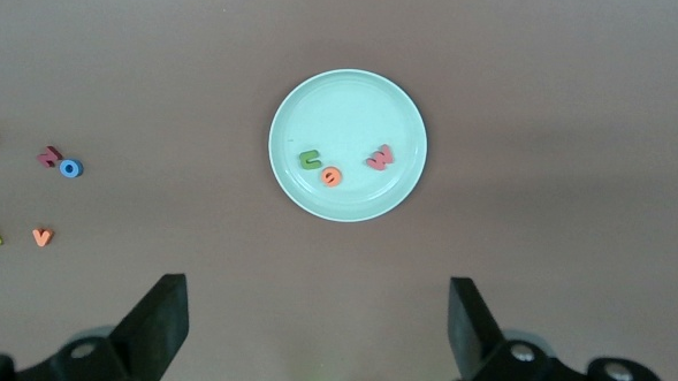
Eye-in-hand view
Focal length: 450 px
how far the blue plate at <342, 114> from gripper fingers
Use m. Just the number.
0.414
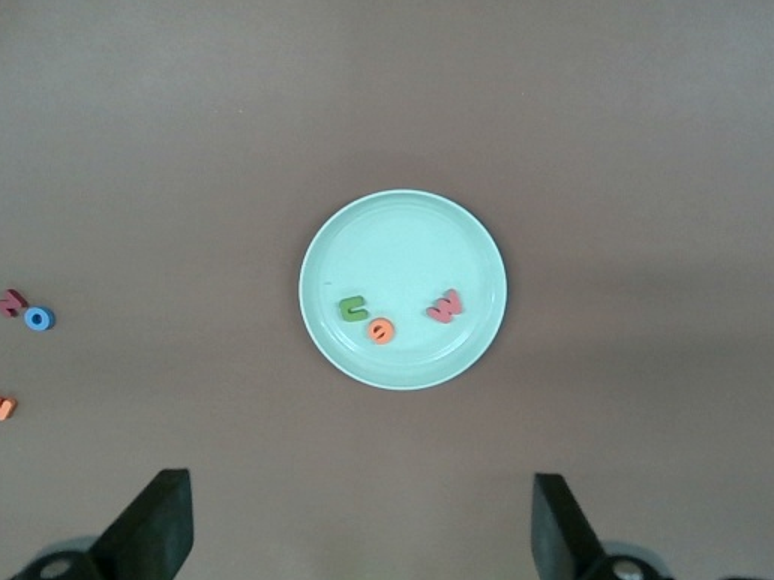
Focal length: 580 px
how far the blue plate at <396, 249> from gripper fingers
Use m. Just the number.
0.412
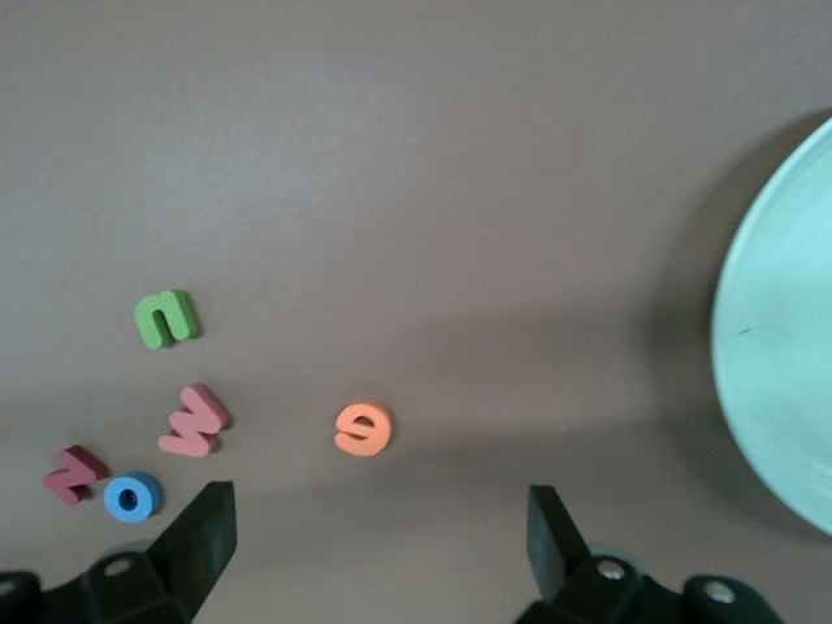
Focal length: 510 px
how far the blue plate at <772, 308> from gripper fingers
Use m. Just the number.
0.180
